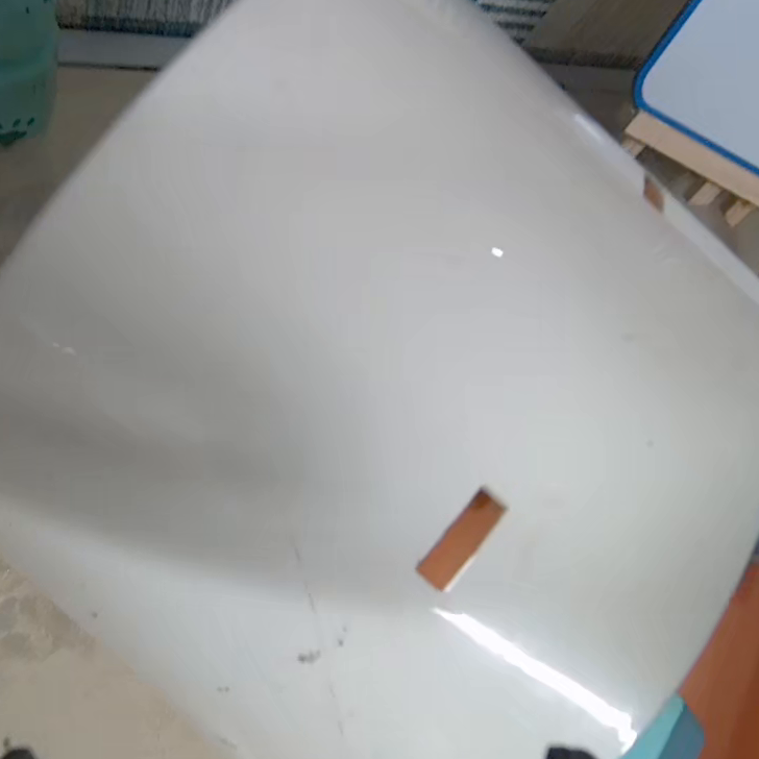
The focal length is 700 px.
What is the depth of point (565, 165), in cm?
16.5
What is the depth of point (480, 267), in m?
0.146
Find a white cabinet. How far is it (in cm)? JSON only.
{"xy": [364, 375], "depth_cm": 14.0}
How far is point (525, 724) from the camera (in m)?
0.145
